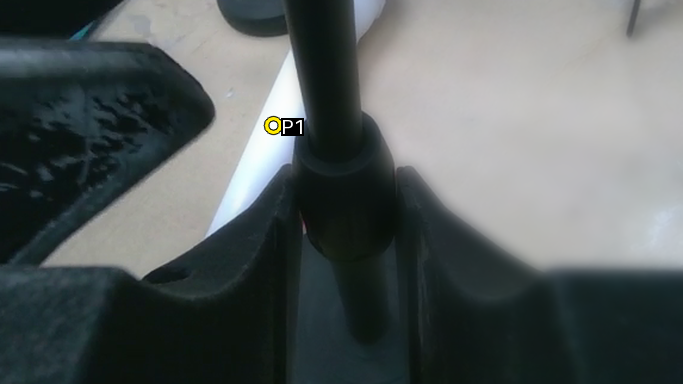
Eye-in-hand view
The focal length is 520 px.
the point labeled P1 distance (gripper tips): 13.6 cm
